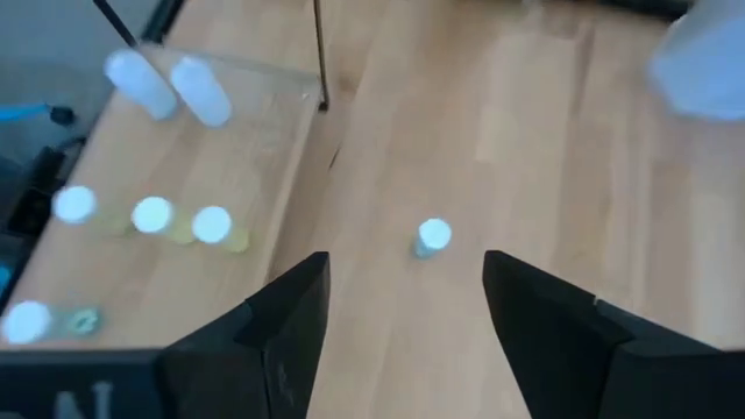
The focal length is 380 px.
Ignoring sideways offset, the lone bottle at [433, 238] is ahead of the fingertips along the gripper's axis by 189 mm.
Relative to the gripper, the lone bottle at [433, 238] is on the right.
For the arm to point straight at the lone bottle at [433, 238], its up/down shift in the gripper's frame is 78 mm down.
